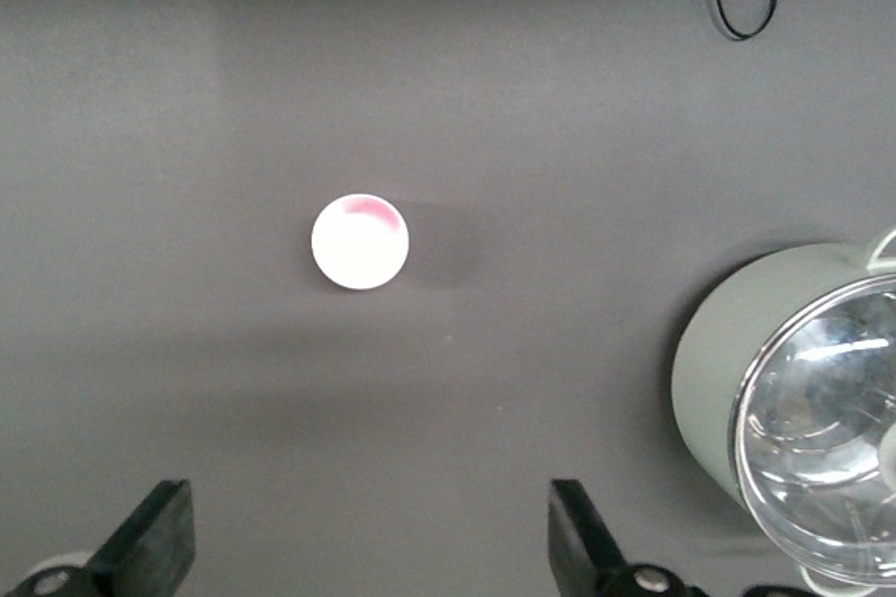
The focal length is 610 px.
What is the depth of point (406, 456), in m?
0.603
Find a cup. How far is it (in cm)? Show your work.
Position in the image: (357, 243)
Opposite edges: (310, 242), (409, 242)
Size in pixels = 409 - 310 = 99 px
Real size ≈ 8.9 cm
Depth = focal length * real size / size in pixels = 610 * 8.9 / 99 = 54.8 cm
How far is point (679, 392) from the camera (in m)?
0.545
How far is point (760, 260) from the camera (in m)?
0.524
